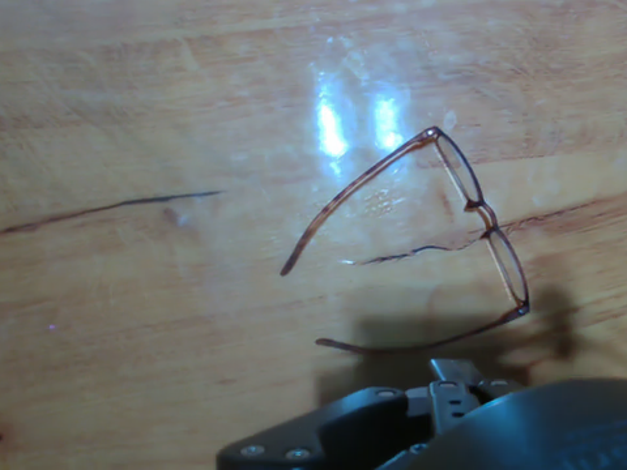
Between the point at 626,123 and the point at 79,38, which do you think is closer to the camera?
the point at 626,123

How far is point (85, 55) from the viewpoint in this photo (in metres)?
0.406

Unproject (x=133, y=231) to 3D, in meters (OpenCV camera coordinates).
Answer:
(-0.121, -0.002, 0.407)

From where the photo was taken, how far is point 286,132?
397 mm

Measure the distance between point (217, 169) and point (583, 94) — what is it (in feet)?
0.810

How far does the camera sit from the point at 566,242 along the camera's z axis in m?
0.384

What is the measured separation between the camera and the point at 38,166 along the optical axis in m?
0.411

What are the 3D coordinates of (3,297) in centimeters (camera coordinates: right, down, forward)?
(-20.9, 4.2, 41.6)

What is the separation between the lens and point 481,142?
1.268 feet

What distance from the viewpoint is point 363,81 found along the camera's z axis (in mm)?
391

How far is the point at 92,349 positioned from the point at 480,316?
0.864 ft

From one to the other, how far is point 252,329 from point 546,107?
245mm

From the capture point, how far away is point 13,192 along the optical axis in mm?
413

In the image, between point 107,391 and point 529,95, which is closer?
point 529,95

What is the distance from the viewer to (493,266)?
0.389m

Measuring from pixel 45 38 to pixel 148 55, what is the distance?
70mm

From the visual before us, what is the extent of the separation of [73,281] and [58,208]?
0.050 m

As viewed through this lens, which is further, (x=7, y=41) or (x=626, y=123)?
(x=7, y=41)

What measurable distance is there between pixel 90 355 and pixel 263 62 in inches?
9.05

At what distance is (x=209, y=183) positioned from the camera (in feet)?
1.319

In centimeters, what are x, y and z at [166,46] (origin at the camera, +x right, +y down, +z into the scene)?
(-9.7, -12.5, 40.1)
